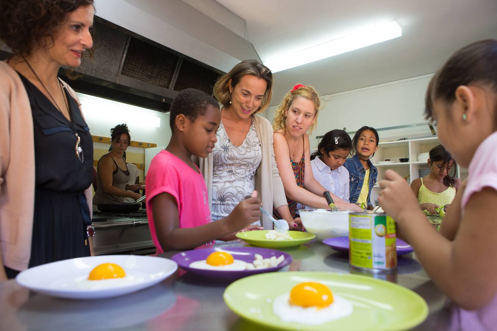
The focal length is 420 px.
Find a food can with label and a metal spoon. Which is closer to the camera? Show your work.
Food can with label: pixel (372, 241), depth ≈ 85.6 cm
Metal spoon: pixel (277, 222), depth ≈ 121.7 cm
Depths: 85.6 < 121.7
Closer: food can with label
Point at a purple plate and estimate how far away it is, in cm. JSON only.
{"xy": [236, 254], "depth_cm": 96.0}
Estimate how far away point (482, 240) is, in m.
0.648
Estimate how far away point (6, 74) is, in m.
1.063
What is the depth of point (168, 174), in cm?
124.7
